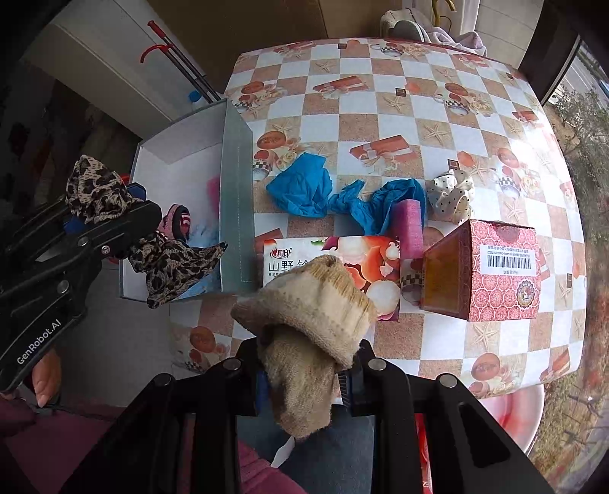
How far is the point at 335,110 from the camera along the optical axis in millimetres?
348

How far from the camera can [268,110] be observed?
1.240 ft

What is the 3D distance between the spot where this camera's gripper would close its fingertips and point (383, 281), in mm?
130

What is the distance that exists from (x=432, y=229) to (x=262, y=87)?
17.02 inches

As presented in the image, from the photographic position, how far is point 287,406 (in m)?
0.073

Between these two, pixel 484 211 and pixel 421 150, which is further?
pixel 421 150

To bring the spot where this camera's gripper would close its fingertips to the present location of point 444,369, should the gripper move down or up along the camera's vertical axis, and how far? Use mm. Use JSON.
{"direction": "down", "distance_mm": 111}

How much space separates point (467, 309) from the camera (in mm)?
139

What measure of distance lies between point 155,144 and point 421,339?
54.3 cm

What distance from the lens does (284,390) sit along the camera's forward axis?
7.5 cm

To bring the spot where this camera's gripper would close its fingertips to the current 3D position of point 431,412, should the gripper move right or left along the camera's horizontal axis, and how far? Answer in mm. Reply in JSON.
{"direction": "right", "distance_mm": 41}

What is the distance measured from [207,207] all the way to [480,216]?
1.434ft

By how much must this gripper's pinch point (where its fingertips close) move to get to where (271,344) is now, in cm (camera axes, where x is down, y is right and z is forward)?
(-0.7, -1.3, -5.1)

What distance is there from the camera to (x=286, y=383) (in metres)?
0.074

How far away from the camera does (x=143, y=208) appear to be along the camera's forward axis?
0.098 meters

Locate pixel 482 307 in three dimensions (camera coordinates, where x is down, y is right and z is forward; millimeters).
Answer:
(35, 129, 134)

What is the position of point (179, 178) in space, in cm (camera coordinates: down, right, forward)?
(-16.1, -25.1, 39.4)

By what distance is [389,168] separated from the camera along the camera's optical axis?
1.034 feet

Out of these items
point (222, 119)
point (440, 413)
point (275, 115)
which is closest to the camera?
point (440, 413)

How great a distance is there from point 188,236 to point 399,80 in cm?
49.1

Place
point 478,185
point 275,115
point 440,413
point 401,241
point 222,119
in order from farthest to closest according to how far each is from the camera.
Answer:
point 275,115, point 222,119, point 478,185, point 401,241, point 440,413

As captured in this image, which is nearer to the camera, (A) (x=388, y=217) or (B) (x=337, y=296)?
(B) (x=337, y=296)

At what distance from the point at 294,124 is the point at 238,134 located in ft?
0.350

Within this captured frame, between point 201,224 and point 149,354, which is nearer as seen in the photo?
point 201,224

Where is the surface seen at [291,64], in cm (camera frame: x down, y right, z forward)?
(-43.8, -3.4, 38.8)

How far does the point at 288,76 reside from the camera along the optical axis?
38.4cm

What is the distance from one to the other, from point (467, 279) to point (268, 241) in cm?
20.9
